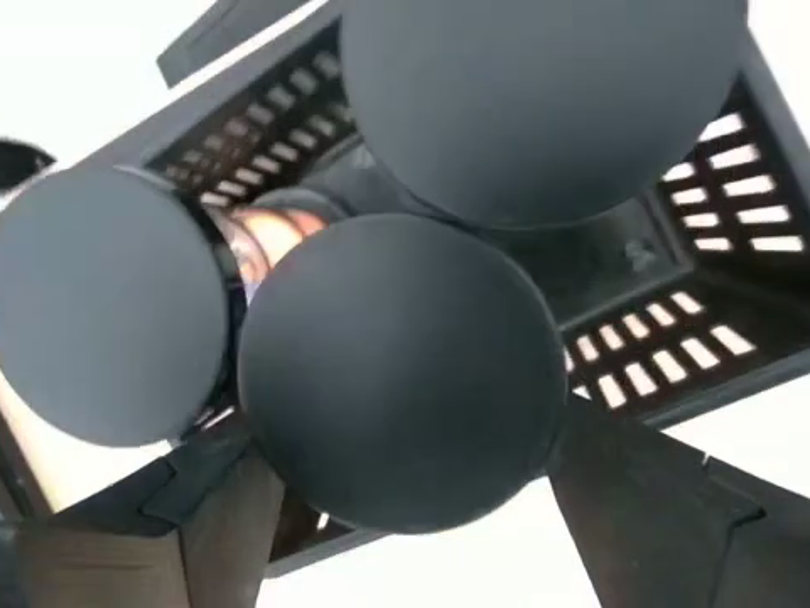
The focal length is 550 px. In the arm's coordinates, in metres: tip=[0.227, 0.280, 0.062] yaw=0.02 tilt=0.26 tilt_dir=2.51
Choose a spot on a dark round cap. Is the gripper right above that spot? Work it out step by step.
Dark round cap: pixel (402, 374)
Where the gripper would land: (411, 405)
Offset right in the image ≈ 0.002 m
Offset up in the image ≈ 0.016 m
Image right, in the arm's axes = (cos(yaw), sin(yaw)) = (cos(0.02), sin(0.02)) = (1.000, 0.020)
Image up, in the arm's axes = (-sin(yaw), cos(yaw)) = (-0.020, 1.000)
Move = offset right × image right + offset up × image up = 0.002 × (1.000, 0.020) + 0.016 × (-0.020, 1.000) = (0.002, 0.016) m
Target = tip + move = (0.227, 0.280) + (0.002, 0.016) = (0.229, 0.296) m
Distance to move = √(0.002² + 0.016²) = 0.016 m
Lined up (within 0.02 m)? 0.016 < 0.02, so yes
